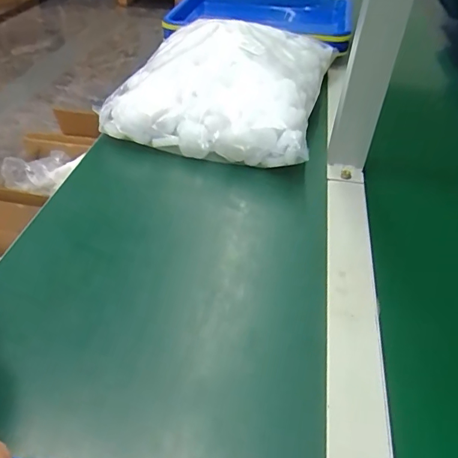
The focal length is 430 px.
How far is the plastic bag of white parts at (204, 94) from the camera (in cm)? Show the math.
Edge pixels: (105, 100), (309, 153)
True size ≈ 29.0 cm
Size in the image = sqrt((309 - 105)^2 + (153 - 100)^2) = 211 px
Depth = focal length * true size / size in the image = 430 * 29.0 / 211 = 59.1 cm
